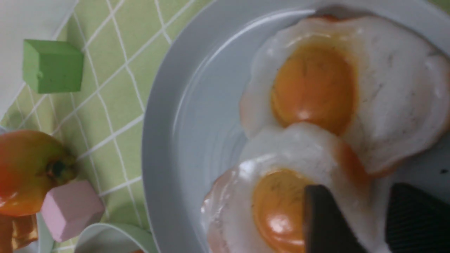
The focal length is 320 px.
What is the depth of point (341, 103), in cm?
12.2
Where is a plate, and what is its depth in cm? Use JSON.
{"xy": [194, 140], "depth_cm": 19.0}
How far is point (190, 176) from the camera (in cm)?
19.6
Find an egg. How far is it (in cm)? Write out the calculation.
Position in the image: (350, 76)
Endpoints: (337, 135), (373, 16)
Size in the image = √((373 − 337)² + (135 − 16)²) = 124 px
Real size ≈ 4.4 cm
Distance = focal length × real size / size in the image = 320 × 4.4 / 124 = 11.4 cm
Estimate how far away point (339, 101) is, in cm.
12.2
